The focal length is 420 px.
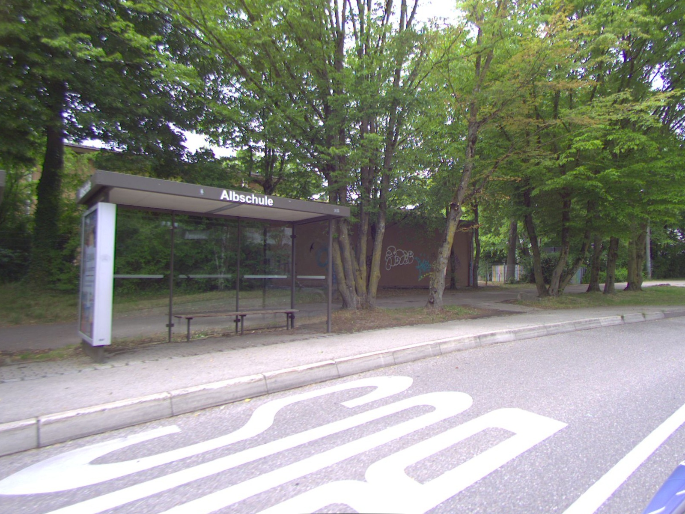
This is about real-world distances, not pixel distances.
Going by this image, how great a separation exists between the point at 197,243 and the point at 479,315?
29.7 ft

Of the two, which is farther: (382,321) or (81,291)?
(81,291)

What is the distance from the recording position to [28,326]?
29.6ft

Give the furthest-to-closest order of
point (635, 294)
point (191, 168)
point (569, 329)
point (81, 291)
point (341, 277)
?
point (635, 294)
point (191, 168)
point (81, 291)
point (341, 277)
point (569, 329)

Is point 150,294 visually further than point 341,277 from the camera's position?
Yes

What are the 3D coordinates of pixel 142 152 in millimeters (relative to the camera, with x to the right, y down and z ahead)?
(-5856, -2960, 12584)

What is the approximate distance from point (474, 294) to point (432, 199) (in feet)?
14.2

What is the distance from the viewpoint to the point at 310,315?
10.1 meters

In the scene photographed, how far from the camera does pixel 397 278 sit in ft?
72.3

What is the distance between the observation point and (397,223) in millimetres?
18101

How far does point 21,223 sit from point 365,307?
1237 centimetres

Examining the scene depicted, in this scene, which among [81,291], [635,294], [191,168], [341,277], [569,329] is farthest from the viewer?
[635,294]

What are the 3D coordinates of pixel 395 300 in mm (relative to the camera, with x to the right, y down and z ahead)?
(1844, 1439, 14654)

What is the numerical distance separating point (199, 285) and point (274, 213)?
6.69 m

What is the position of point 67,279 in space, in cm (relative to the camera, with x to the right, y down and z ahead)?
(-777, 59, 1221)

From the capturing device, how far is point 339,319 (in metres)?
9.56

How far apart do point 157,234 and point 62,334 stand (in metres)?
5.31

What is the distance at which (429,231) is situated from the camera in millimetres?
18979

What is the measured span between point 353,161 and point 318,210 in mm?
2960

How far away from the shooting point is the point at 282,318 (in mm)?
9929

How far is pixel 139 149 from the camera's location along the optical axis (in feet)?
35.9

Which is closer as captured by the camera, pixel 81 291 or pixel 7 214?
pixel 81 291

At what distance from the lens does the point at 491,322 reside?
866 centimetres
